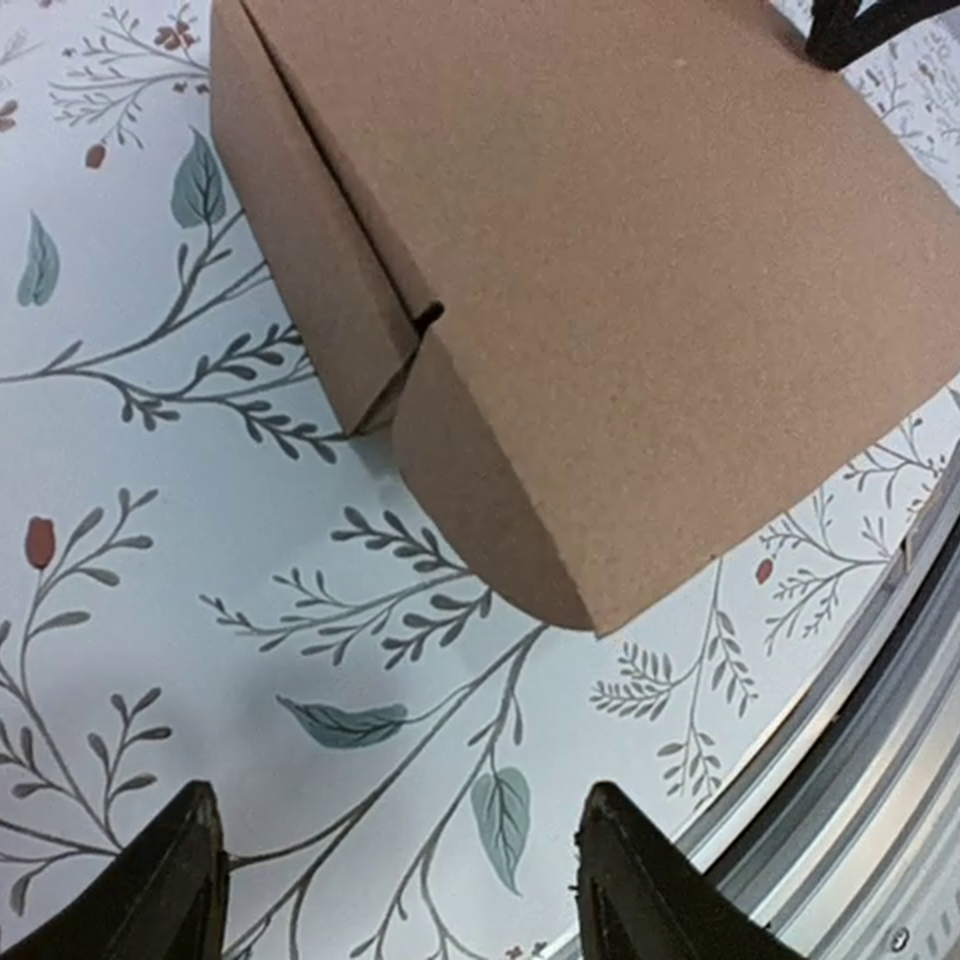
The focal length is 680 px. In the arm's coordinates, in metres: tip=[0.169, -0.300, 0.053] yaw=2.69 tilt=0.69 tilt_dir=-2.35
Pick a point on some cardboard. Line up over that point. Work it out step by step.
Cardboard: pixel (635, 275)
Going straight down, the gripper lands at: (342, 754)
Offset right in the picture ≈ 0.036 m
Offset up in the picture ≈ 0.086 m
Picture right, in the arm's axes = (cos(yaw), sin(yaw)) = (cos(2.69), sin(2.69)) = (-0.900, 0.436)
Picture up, in the arm's axes = (-sin(yaw), cos(yaw)) = (-0.436, -0.900)
Move = offset right × picture right + offset up × picture up = 0.036 × (-0.900, 0.436) + 0.086 × (-0.436, -0.900) = (-0.070, -0.062) m
Goal = tip + move = (0.169, -0.300) + (-0.070, -0.062) = (0.099, -0.362) m
Distance to move = √((-0.070)² + (-0.062)²) = 0.094 m
Lined up before the move (within 0.02 m)? 0.094 ≥ 0.02, so no
